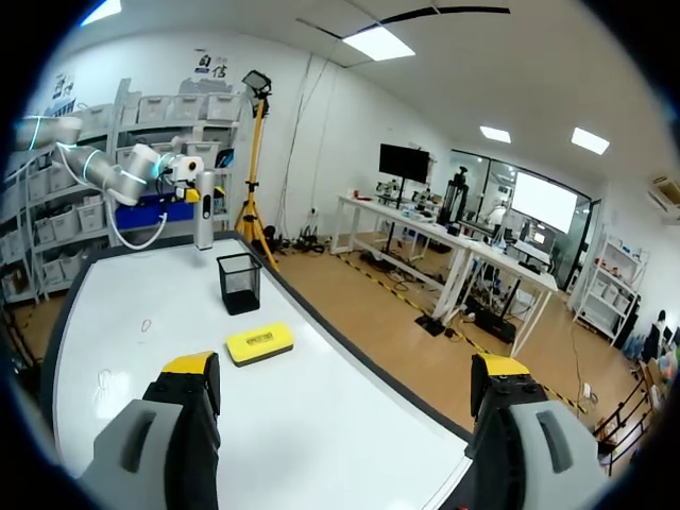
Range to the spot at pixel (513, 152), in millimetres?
3682

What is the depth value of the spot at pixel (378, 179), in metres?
3.609

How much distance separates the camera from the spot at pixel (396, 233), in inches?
157.2

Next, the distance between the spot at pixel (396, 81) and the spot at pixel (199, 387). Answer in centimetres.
383.1

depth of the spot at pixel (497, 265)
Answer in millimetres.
1343

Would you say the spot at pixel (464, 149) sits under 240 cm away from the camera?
nope

